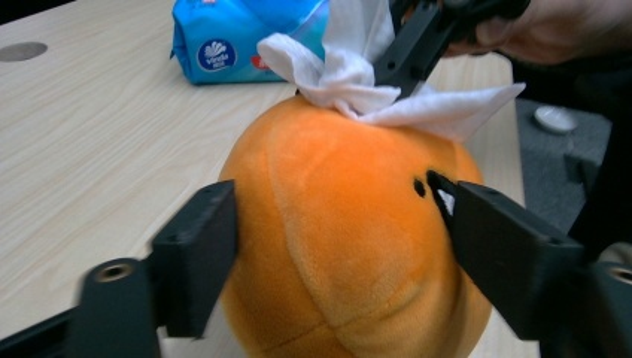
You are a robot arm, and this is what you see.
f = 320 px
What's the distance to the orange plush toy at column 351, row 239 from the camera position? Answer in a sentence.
In this image, the depth of the orange plush toy at column 351, row 239 is roughly 9.4 cm.
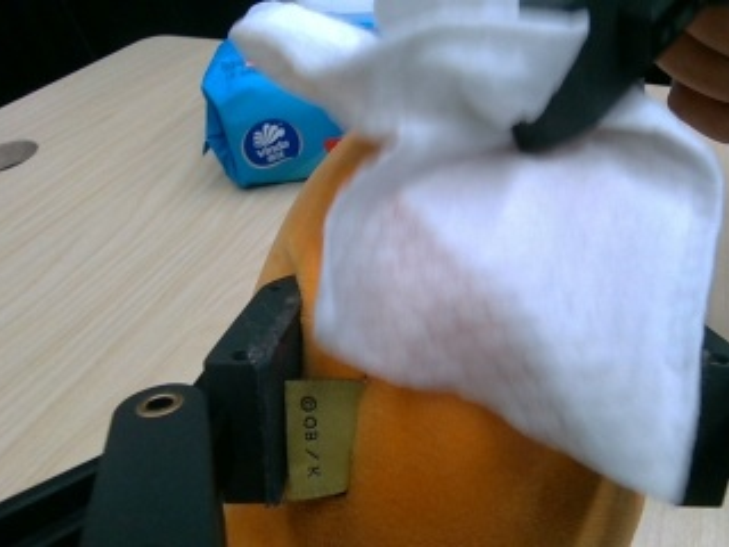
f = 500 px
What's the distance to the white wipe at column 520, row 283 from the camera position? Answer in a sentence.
In this image, the depth of the white wipe at column 520, row 283 is roughly 7.5 cm.
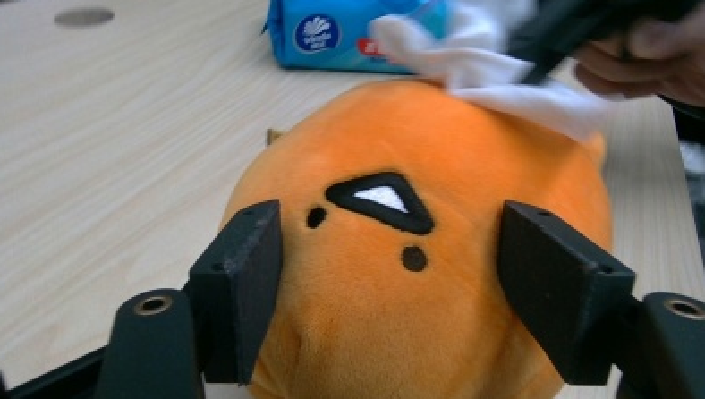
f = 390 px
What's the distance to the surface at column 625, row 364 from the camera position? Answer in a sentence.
In this image, the depth of the surface at column 625, row 364 is roughly 6.4 cm.
